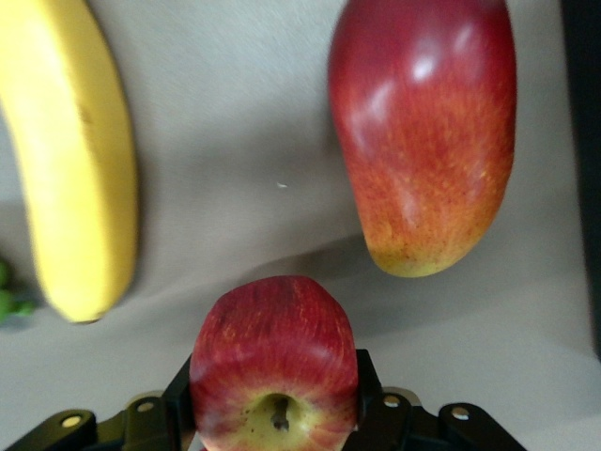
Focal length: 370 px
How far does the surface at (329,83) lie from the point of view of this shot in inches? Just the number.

5.2

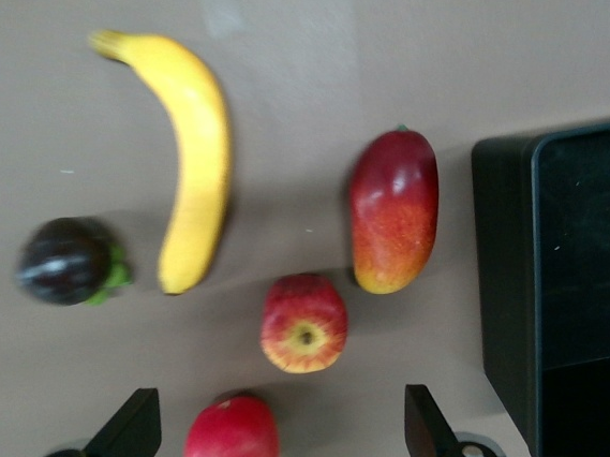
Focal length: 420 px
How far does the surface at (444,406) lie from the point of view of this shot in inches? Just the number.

15.1

